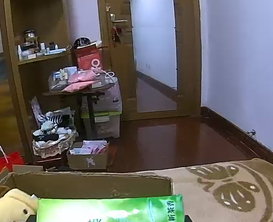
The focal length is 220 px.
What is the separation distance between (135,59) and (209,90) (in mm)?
773

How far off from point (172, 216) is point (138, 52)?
2.001m

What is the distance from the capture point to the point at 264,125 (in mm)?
1354

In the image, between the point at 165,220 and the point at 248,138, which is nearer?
the point at 165,220

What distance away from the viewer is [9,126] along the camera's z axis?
1322 millimetres

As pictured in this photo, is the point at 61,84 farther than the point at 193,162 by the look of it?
No

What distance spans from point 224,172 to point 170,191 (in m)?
0.245

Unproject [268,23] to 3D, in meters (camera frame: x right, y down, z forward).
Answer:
(0.858, -0.615, 1.168)

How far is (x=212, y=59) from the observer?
1.968 m

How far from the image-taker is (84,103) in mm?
1598

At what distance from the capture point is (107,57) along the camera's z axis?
1.872 m

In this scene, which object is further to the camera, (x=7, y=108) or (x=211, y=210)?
(x=7, y=108)

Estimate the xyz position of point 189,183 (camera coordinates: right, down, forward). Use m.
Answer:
(0.108, 0.140, 0.419)

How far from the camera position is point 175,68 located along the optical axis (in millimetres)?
2095

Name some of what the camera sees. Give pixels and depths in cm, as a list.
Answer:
- open box (81, 185): 28.0 cm

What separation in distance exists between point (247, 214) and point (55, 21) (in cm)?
153.5

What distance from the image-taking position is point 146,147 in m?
1.621

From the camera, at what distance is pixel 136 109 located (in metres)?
2.108
